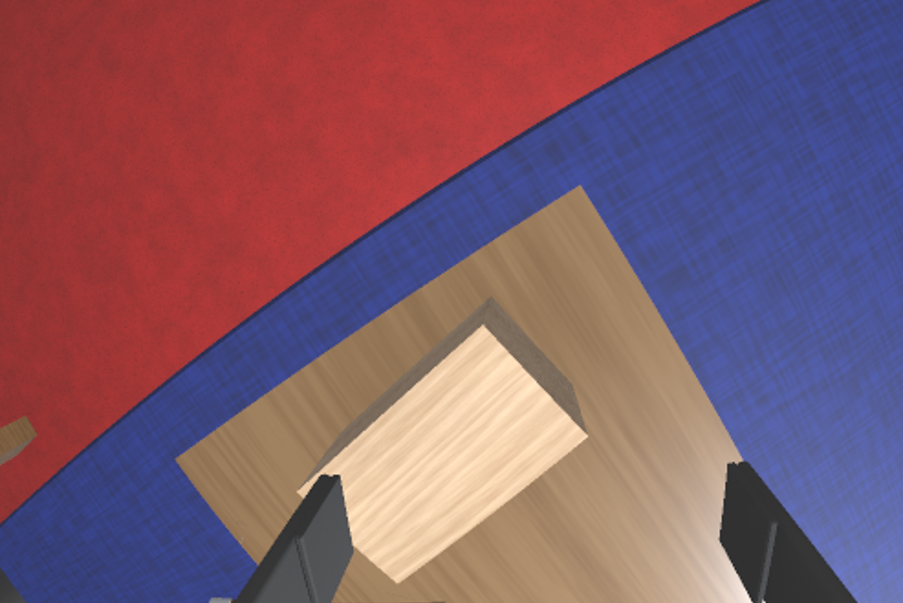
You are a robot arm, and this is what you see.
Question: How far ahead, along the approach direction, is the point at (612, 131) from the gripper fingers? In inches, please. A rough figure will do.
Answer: 5

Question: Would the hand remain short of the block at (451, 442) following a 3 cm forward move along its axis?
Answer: yes

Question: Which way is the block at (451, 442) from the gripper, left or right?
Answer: left

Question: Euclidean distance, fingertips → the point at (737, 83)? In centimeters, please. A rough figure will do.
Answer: 18

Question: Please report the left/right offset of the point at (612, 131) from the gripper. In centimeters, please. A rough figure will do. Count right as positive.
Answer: 3

